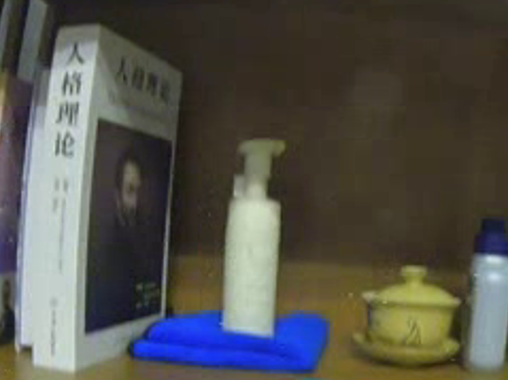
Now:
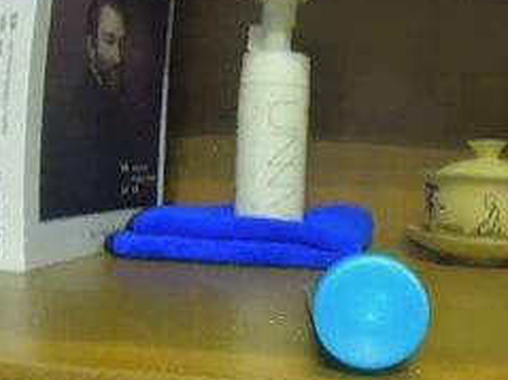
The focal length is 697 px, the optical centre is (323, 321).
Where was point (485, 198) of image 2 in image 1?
[409, 319]
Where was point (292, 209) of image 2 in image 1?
[265, 323]
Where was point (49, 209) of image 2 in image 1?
[91, 325]
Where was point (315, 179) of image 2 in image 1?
[283, 297]
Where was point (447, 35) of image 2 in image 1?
[390, 171]
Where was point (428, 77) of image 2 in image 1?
[373, 207]
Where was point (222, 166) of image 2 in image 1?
[211, 282]
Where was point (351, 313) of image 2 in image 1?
out of view
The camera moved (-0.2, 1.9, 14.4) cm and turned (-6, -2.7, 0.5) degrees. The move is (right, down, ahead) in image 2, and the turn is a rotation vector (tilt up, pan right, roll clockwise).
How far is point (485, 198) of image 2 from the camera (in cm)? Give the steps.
Same point in image 1: (409, 319)
Lens distortion: too large to triangulate
Depth: about 39.2 cm
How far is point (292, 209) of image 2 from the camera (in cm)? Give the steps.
Same point in image 1: (265, 323)
Lens distortion: too large to triangulate
Depth: about 42.4 cm
